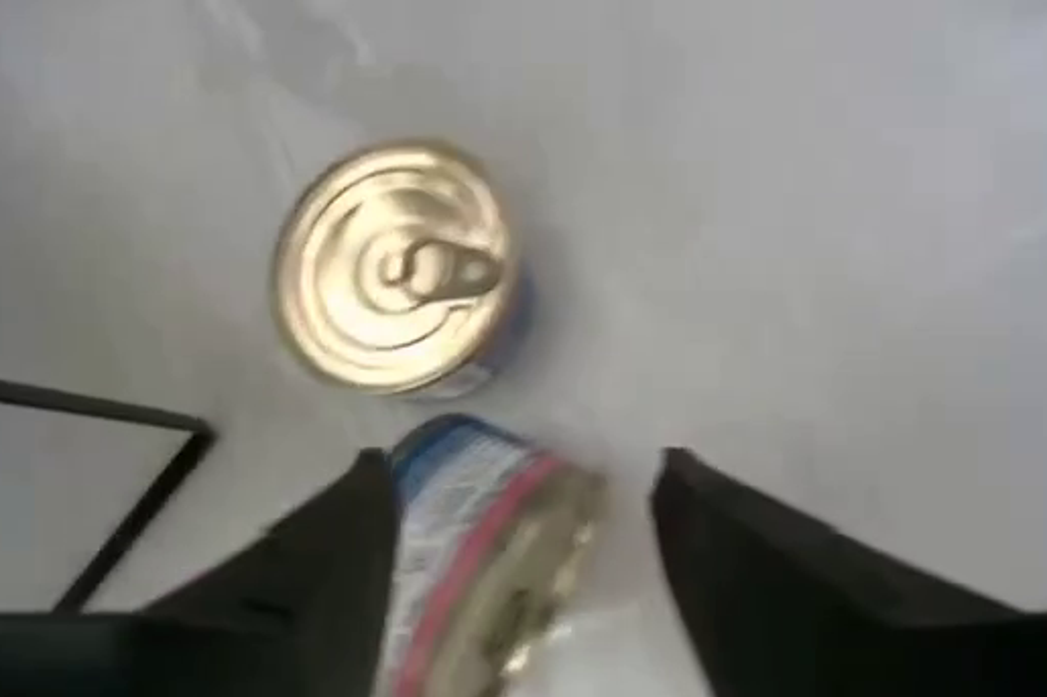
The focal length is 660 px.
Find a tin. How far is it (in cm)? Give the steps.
Location: (401, 283)
Opposite edges: (279, 326), (507, 233)
Span in pixels = √((507 - 279)² + (326 - 233)²) = 246 px
Real span ≈ 7.9 cm
Distance from the camera = focal length × real span / span in pixels = 660 × 7.9 / 246 = 21.2 cm
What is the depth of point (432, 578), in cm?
15.0
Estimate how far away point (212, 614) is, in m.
0.057
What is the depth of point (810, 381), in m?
0.207
